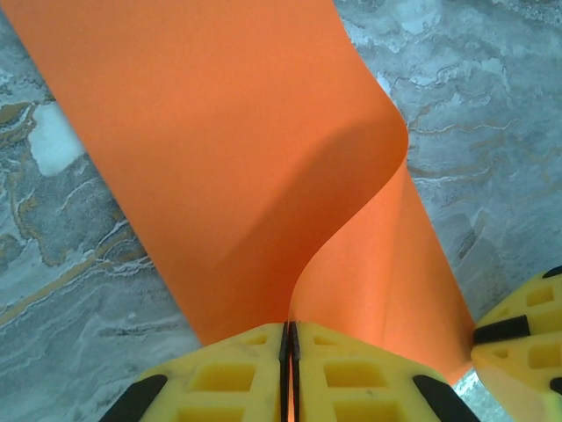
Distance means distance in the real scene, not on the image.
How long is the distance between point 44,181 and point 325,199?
0.082m

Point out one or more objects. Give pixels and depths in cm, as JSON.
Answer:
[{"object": "paper", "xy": [219, 159], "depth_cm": 10.4}]

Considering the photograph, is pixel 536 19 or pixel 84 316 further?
pixel 536 19

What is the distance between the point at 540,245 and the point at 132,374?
0.175 metres

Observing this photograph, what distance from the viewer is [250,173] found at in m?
0.108

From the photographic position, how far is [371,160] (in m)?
0.124

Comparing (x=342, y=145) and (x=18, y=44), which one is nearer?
(x=18, y=44)

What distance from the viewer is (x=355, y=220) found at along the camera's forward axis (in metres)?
0.119

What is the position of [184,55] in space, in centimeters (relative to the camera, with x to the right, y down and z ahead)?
(-3.0, -4.6, 10.1)

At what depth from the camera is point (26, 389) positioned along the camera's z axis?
8.7cm

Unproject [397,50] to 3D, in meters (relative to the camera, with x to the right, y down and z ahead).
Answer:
(0.043, -0.062, 0.131)

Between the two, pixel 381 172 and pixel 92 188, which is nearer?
pixel 92 188

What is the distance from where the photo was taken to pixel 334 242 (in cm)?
11.6

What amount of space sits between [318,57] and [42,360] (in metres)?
0.122

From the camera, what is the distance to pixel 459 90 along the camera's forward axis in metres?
0.142

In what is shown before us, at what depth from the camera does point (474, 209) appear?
0.472 feet

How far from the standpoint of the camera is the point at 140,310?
0.097 m

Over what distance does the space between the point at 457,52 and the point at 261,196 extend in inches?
4.16
